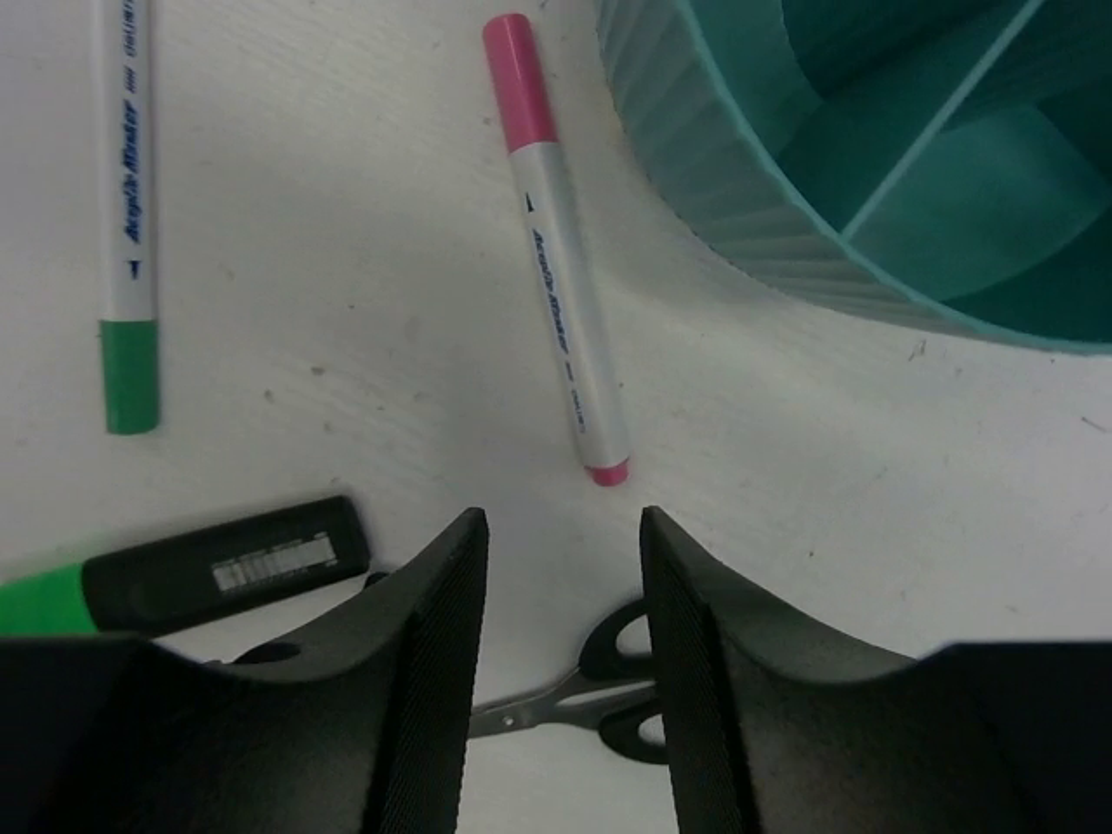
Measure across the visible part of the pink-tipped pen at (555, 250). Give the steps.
Physical size ≈ 1.3 cm
Opposite edges: (534, 256), (582, 245)
Size in the image = sqrt((582 - 534)^2 + (256 - 245)^2) = 49 px
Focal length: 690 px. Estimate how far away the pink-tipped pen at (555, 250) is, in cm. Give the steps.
Depth = focal length * physical size / size in the image = 690 * 1.3 / 49 = 18.3 cm
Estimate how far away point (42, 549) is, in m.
0.193
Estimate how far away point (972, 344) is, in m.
0.198
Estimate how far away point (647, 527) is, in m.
0.139
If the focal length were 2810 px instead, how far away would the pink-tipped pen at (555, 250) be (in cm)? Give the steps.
Depth = focal length * physical size / size in the image = 2810 * 1.3 / 49 = 74.6 cm
